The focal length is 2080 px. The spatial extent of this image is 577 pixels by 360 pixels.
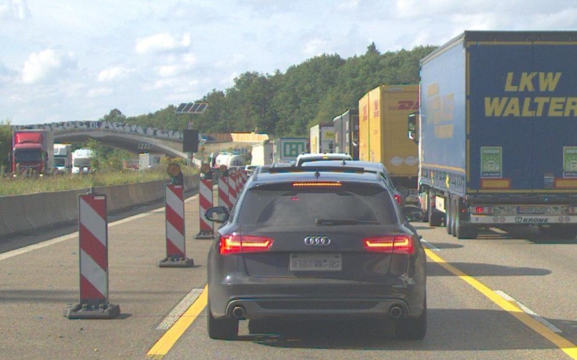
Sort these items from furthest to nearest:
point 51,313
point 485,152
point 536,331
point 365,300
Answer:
1. point 485,152
2. point 51,313
3. point 536,331
4. point 365,300

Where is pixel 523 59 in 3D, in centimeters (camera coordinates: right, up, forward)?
(442, 225, 3912)

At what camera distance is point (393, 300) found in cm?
1660

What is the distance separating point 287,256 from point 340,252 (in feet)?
1.41

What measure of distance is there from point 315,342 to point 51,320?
337 cm

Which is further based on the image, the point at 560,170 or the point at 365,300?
the point at 560,170

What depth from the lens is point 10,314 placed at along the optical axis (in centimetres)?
2038

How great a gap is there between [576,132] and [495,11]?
8.98ft

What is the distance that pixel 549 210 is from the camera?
129 ft

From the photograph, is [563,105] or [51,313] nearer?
[51,313]

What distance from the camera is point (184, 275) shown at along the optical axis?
90.2 ft

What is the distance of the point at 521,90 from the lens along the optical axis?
3916cm

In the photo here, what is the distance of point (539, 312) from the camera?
20806 millimetres

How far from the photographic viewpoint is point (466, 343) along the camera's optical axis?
17.3 metres

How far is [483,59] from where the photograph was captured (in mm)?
38838

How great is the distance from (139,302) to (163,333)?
4.12 metres

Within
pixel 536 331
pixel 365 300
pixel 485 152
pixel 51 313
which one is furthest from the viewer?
pixel 485 152

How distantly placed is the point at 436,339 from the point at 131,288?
312 inches

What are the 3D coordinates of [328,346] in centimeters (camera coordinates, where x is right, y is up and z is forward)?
(33, -137, 1723)

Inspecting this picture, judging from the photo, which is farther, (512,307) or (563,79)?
(563,79)

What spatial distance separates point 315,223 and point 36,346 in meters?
2.48

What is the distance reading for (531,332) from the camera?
60.8ft

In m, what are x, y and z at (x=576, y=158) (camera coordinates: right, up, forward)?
(5.43, 0.40, 39.18)
